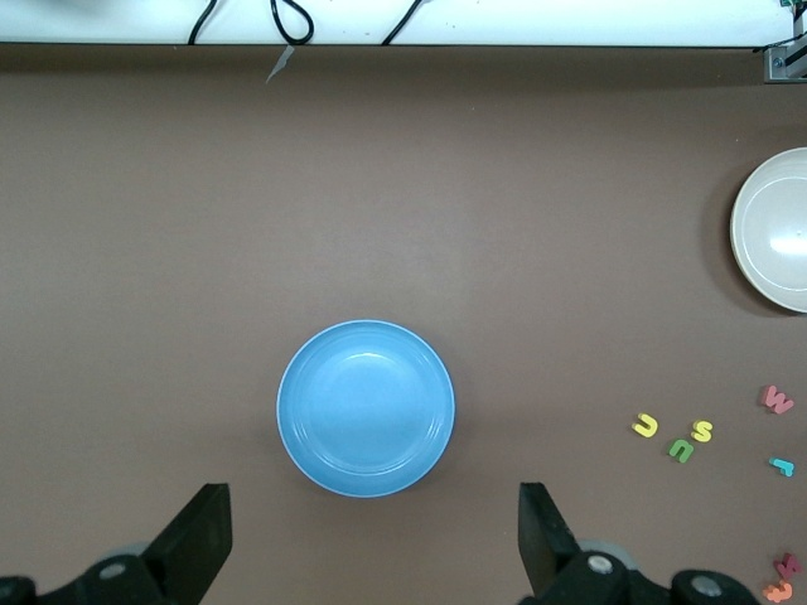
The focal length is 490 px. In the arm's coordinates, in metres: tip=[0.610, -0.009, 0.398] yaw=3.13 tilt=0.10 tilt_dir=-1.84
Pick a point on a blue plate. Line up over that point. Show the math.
Blue plate: pixel (366, 397)
Spot straight below the gripper: (390, 365)
Offset right in the image ≈ -0.029 m
Offset up in the image ≈ -0.036 m
Image right, in the arm's axes = (cos(yaw), sin(yaw)) = (cos(3.13), sin(3.13)) = (-1.000, 0.012)
Image up, in the arm's axes = (-sin(yaw), cos(yaw)) = (-0.012, -1.000)
Move = offset right × image right + offset up × image up = -0.029 × (-1.000, 0.012) + (-0.036) × (-0.012, -1.000) = (0.029, 0.036) m
New position = tip + move = (0.610, -0.009) + (0.029, 0.036) = (0.639, 0.027) m
Length of the move = √(0.029² + 0.036²) = 0.046 m
Lined up to begin with (within 0.02 m)? 0.046 ≥ 0.02, so no
